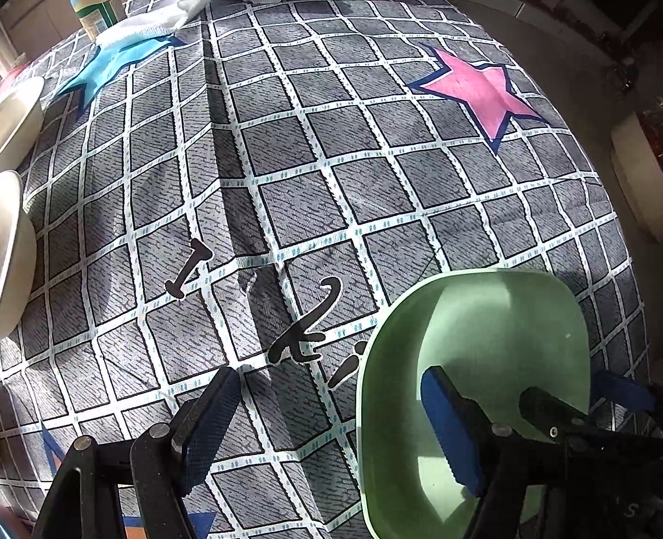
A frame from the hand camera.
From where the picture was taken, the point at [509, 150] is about 18 cm away.
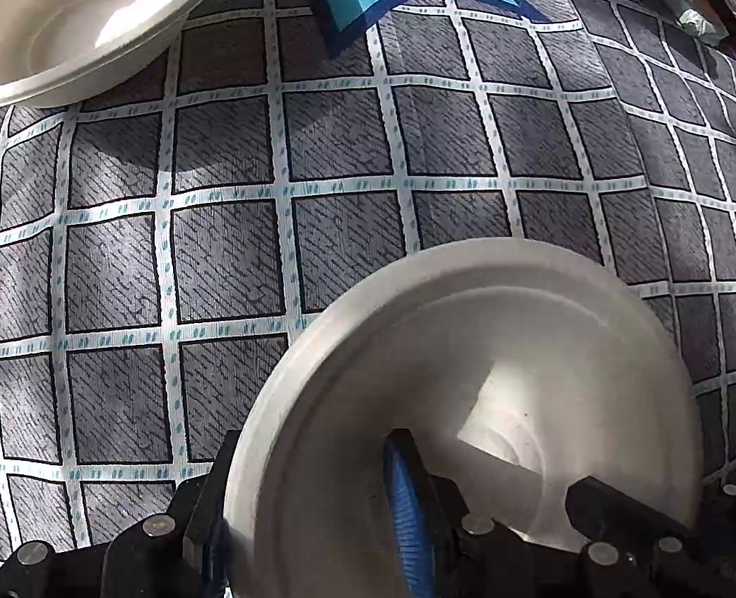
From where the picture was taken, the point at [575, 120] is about 16 cm away.
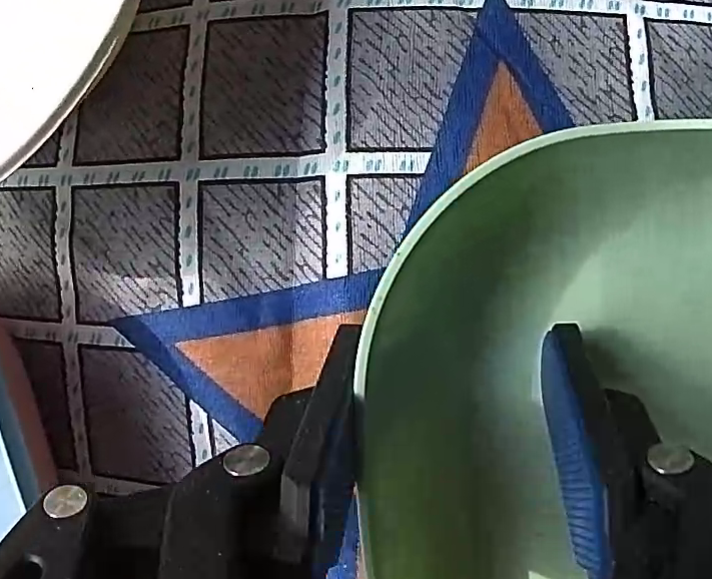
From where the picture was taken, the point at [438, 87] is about 17 cm away.
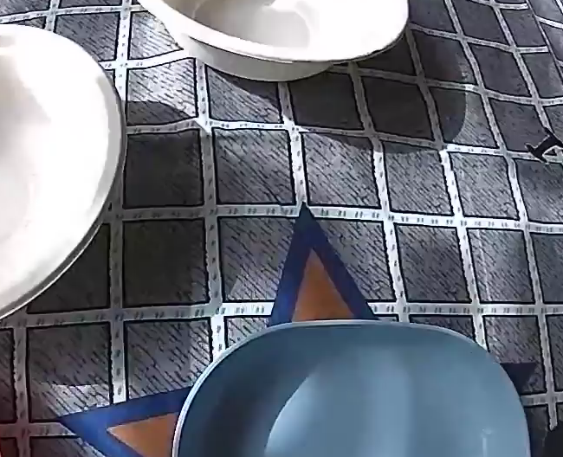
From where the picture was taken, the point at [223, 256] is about 28 cm away.
